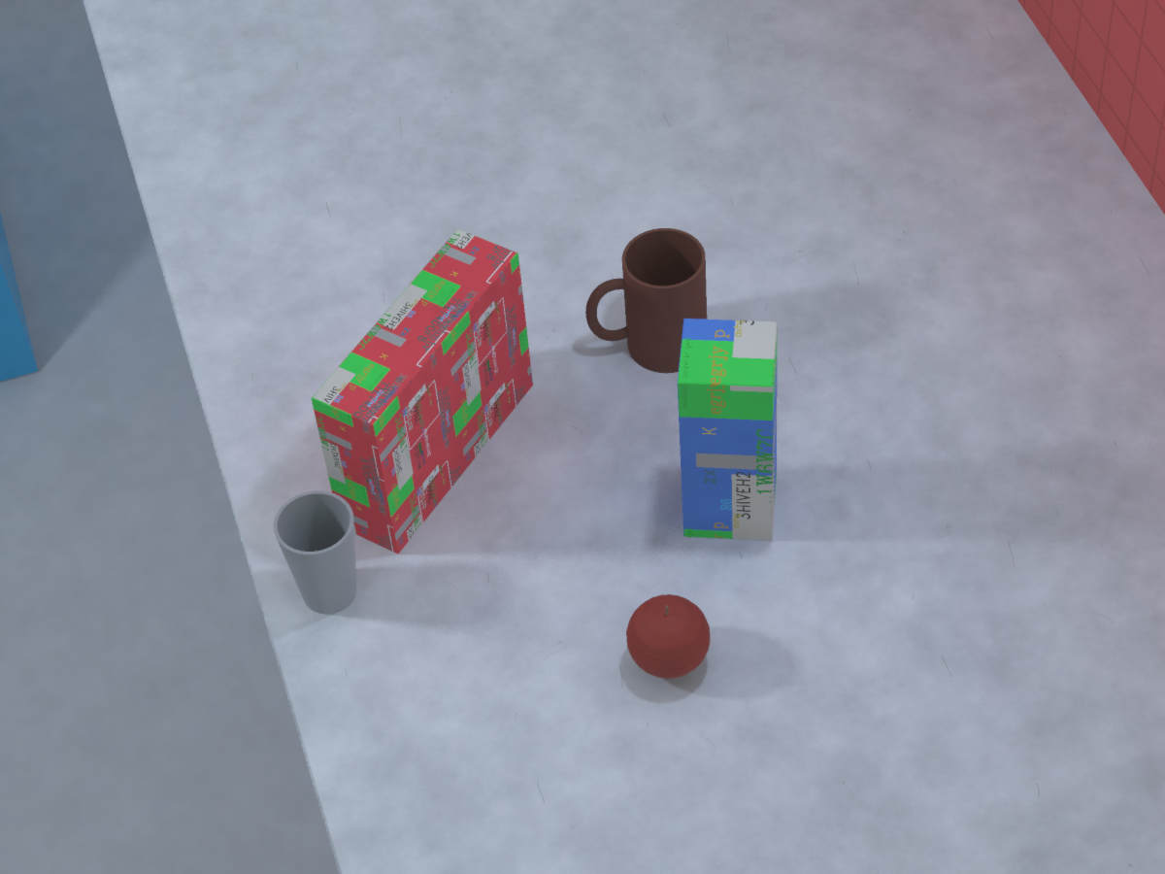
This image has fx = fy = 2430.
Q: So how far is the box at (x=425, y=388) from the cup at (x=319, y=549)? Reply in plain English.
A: approx 0.17 meters
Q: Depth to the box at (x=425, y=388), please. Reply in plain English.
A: Close to 2.00 meters.
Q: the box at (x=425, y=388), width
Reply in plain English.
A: Around 0.25 meters, I'd say.
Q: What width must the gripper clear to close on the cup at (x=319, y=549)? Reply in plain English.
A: It measures about 0.06 meters.
